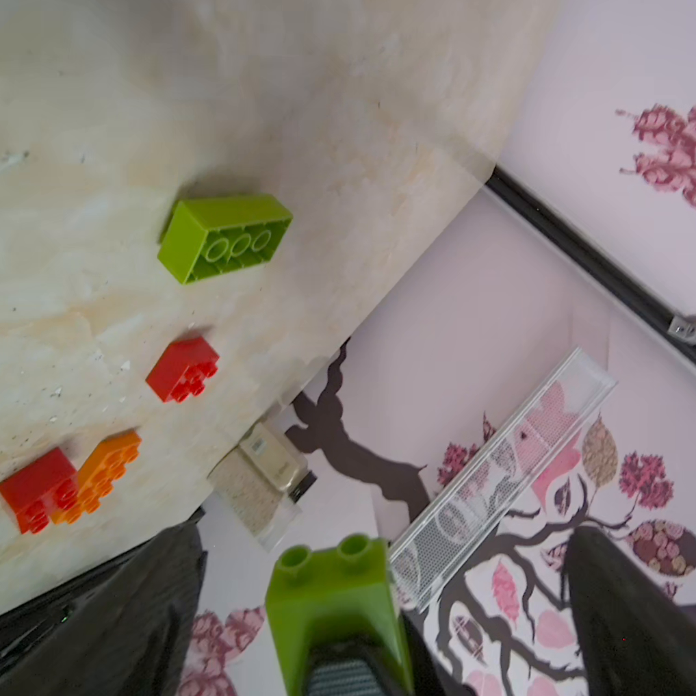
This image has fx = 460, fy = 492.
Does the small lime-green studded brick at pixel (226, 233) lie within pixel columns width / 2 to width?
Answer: no
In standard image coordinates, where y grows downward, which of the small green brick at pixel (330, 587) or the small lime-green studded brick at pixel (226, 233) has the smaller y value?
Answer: the small lime-green studded brick
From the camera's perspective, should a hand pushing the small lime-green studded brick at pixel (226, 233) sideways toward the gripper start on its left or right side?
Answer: left
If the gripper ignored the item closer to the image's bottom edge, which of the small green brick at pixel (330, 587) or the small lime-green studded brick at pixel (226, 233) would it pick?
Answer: the small lime-green studded brick
